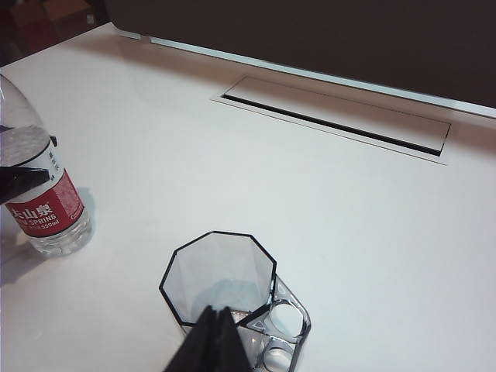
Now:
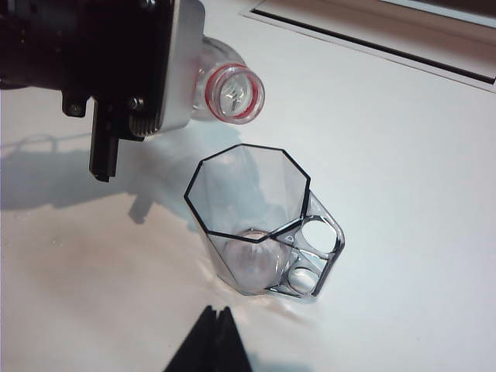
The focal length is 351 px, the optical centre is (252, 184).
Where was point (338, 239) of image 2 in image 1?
[304, 321]
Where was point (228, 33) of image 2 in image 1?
[201, 117]
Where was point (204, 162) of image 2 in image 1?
[178, 251]
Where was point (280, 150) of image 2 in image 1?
[249, 236]
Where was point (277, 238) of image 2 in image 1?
[247, 325]
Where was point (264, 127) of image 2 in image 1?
[237, 205]
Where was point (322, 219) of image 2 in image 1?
[289, 303]
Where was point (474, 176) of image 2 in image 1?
[431, 243]
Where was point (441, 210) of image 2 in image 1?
[404, 278]
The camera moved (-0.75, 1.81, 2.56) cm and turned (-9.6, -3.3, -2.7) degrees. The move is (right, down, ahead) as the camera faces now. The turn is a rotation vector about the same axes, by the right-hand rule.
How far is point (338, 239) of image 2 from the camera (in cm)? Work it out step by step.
Match in image 1: (304, 321)
Lens distortion: small
Corrected for the turn = (304, 321) rotated by (9.6, 3.3, 2.7) degrees = (317, 260)
Disparity in x = 317 - 338 = -21 px
Pixels from centre = 317 - 252 = 65 px
Depth = (focal length · move right - pixels from centre · move ahead) / disparity = (351 · (-0.75) - 65 · 2.56) / (-21) = (-263.25 - 166.4) / (-21) = -429.65 / (-21) = 20.5 cm
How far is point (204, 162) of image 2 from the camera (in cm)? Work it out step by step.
Match in image 1: (178, 251)
Lens distortion: small
Corrected for the turn = (178, 251) rotated by (9.6, 3.3, 2.7) degrees = (198, 188)
Disparity in y = 188 - 162 = 26 px
Pixels from centre = 188 - 184 = 4 px
Depth = (focal length · move down - pixels from centre · move ahead) / disparity = (351 · 1.81 - 4 · 2.56) / 26 = (635.31 - 10.24) / 26 = 625.07 / 26 = 24.0 cm
